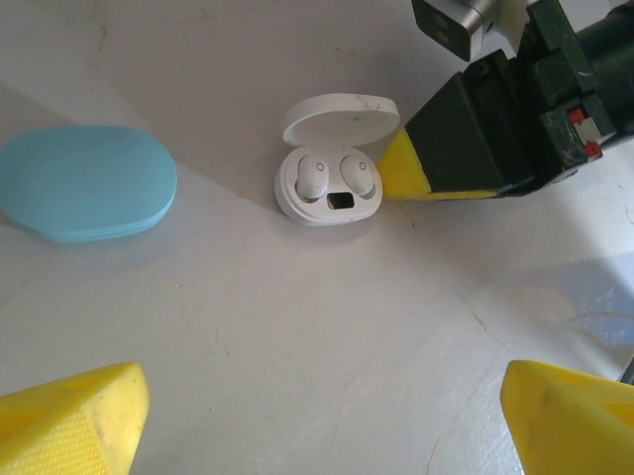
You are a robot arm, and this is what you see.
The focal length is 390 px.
Is the open white charging case at <288, 193> farther from the camera than the closed light-blue case at <87, 182>, or is it the other way around? The open white charging case sits farther back.
Need to know the nearer one: point <538, 248> or the white lid at <337, 118>. the white lid at <337, 118>
how far is the open white charging case at <288, 193> from point <538, 248> in real life
(Unit: cm) About 21.0 cm.
Report the point-to-point distance between the white lid at <337, 118> and point <177, 239>. (Unit: cm) About 9.0 cm apart.
Tell me the distance between the camera and point <475, 69>. (Unit: cm) I'd estimate 17.9 cm.
